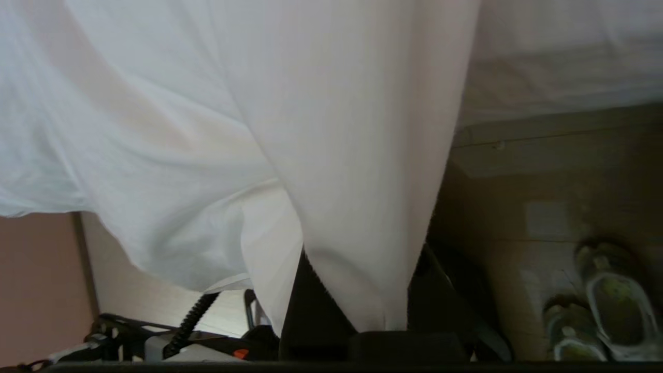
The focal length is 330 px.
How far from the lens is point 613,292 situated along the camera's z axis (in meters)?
0.64

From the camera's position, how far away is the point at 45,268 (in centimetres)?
146.7

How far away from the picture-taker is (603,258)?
2.180 feet

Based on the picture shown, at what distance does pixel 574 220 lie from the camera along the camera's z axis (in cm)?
69.3

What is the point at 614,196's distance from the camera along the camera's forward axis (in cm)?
65.2

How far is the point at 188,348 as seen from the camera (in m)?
0.45

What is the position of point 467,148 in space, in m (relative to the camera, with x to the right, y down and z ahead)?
(0.317, -0.096, 0.787)

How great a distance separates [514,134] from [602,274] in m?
0.32

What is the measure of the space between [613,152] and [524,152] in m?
0.15

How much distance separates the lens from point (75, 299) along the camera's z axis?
156.0 centimetres

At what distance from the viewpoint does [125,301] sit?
1528 millimetres

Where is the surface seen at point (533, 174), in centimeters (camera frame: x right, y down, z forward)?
(42.9, -3.2, 71.3)

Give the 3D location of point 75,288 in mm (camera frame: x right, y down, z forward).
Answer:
(-1211, 467, 1562)

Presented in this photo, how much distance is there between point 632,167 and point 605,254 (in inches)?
6.99

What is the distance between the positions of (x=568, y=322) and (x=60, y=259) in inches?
75.89

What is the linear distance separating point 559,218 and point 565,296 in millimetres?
172

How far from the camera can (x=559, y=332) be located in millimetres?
713

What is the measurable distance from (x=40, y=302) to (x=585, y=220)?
6.489 feet
